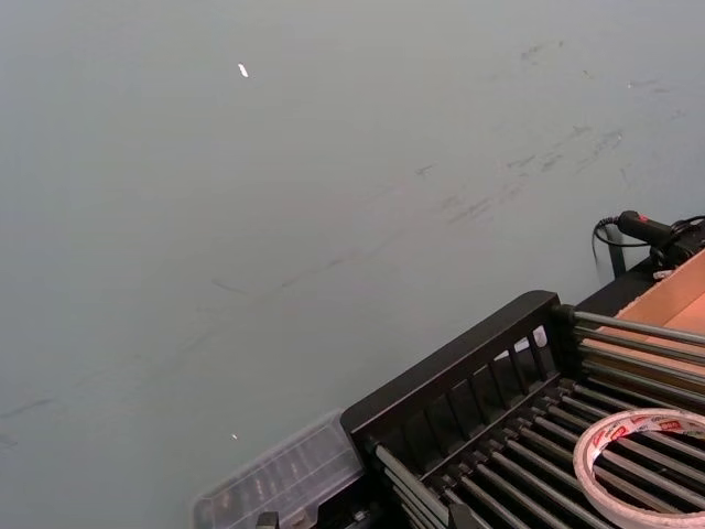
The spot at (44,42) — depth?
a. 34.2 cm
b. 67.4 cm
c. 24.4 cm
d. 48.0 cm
a. 34.2 cm
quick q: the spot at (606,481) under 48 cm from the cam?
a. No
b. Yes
b. Yes
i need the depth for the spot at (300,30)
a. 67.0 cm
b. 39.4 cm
b. 39.4 cm
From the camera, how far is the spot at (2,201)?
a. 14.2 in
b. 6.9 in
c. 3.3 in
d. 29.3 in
a. 14.2 in
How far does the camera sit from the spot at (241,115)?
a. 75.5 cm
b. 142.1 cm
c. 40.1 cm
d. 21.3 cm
c. 40.1 cm
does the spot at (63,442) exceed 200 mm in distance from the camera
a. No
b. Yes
b. Yes
